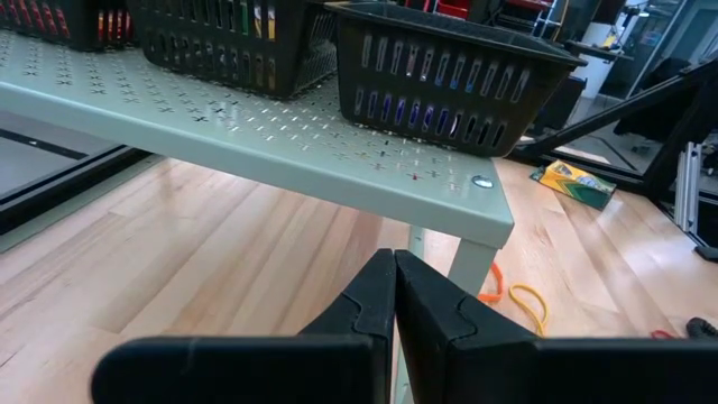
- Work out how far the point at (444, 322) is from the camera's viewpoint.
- 0.063 meters.
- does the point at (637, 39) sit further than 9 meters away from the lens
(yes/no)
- No.
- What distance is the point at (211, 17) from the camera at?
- 0.174 meters.
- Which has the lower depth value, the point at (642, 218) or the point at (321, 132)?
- The point at (321, 132).
